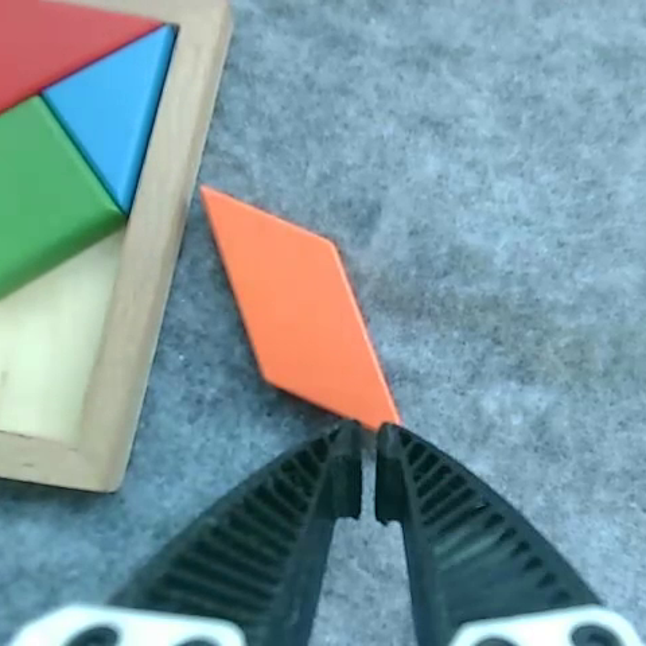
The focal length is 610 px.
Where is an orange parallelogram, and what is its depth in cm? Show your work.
Location: (296, 310)
Edge pixels: (244, 325), (350, 286)
Apparent size = √((350 - 244)² + (325 - 286)²) = 113 px
Real size ≈ 2.5 cm
Depth = focal length × real size / apparent size = 610 × 2.5 / 113 = 13.5 cm
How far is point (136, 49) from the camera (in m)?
0.147
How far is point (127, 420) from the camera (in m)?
0.135
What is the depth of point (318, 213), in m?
0.151
